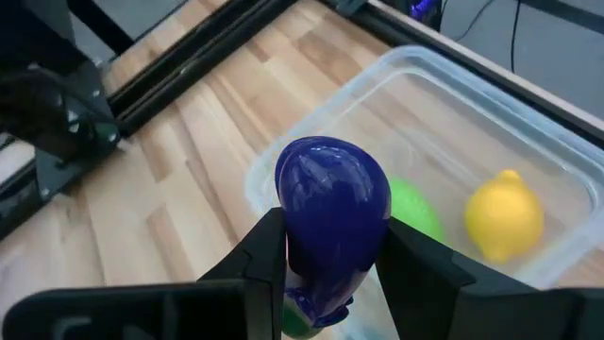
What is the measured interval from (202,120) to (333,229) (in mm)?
326

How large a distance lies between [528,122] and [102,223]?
0.420 m

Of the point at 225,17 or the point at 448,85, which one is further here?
the point at 225,17

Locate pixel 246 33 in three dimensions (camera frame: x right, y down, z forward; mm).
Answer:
(-70, -184, 405)

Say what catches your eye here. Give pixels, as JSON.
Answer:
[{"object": "clear tupperware", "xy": [528, 142]}]

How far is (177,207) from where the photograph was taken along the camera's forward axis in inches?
12.99

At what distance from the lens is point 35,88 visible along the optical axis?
1.090 ft

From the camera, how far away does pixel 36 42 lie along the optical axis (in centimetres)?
56.0

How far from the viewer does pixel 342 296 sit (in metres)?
0.097

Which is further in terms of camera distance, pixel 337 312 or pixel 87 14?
pixel 87 14

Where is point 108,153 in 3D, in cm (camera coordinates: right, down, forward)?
(-24.2, -2.4, 38.4)

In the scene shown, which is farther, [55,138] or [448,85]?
[55,138]

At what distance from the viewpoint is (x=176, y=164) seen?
1.174 feet

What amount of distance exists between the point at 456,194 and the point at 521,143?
6.5 centimetres

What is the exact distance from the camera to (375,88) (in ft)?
0.794

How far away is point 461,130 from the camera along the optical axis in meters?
0.261

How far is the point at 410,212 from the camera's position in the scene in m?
0.202

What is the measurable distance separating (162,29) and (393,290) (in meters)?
0.546
